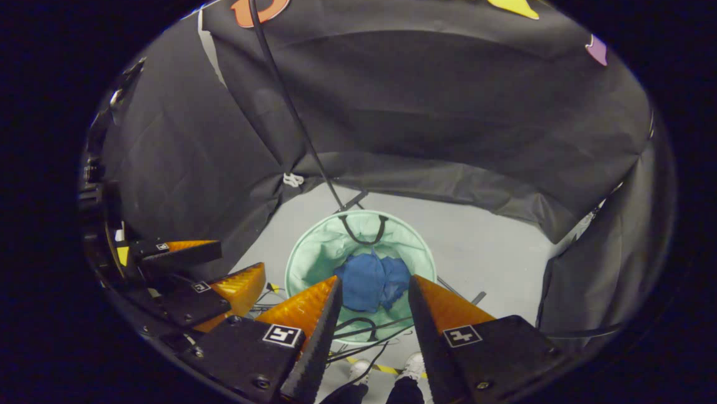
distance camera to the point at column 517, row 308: 20.4 in
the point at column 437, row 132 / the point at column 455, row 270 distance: 24.4 in
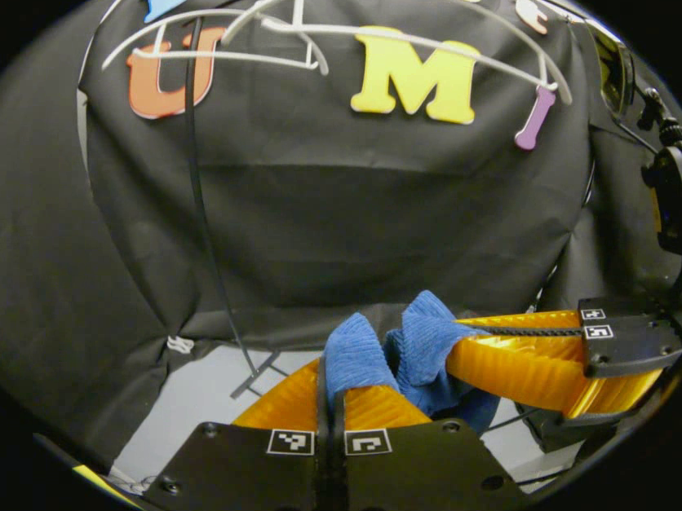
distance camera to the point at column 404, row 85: 18.9 in
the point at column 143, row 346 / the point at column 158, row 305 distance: 9.2 in
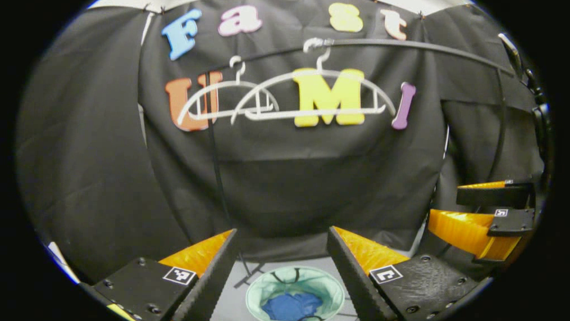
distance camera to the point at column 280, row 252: 40.1 in
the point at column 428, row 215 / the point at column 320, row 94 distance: 42.0 in
